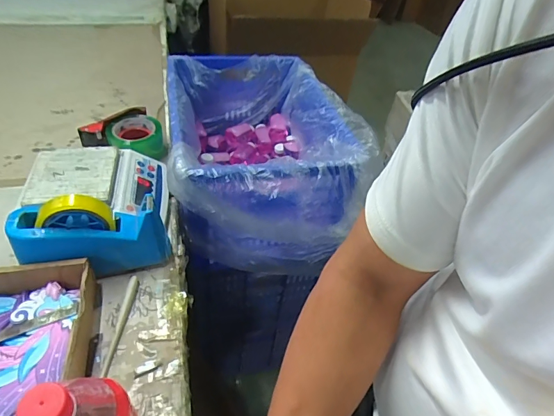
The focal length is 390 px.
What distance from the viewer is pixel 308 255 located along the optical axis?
2.693 feet

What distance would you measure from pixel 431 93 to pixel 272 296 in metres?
0.804

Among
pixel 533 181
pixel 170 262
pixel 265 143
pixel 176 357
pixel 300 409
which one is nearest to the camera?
pixel 533 181

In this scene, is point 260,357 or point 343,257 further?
point 260,357

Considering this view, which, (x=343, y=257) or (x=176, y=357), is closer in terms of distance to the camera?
(x=343, y=257)

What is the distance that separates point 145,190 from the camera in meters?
0.693

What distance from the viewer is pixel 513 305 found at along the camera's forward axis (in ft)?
0.658

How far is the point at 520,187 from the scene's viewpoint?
19.4cm

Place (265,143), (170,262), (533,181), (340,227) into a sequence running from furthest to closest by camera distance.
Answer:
(265,143)
(340,227)
(170,262)
(533,181)

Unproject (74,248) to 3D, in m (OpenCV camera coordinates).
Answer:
(-0.284, 0.056, 0.544)

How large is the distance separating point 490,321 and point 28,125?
0.916 meters

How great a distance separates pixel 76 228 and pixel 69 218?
1.7cm

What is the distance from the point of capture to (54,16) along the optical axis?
4.406 ft

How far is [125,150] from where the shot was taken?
0.718 meters

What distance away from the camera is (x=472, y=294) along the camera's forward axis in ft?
0.812

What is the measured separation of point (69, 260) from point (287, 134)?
0.686m

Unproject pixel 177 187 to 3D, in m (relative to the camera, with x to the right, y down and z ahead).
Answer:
(-0.168, -0.035, 0.657)

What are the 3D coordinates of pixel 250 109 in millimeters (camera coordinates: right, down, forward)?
(-75, -281, 1107)

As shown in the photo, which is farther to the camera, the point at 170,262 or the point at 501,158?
the point at 170,262

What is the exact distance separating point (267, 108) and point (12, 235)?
758mm

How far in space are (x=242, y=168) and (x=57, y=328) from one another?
347 millimetres

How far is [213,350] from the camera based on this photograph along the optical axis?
1066 millimetres

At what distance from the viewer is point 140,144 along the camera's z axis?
0.756 meters
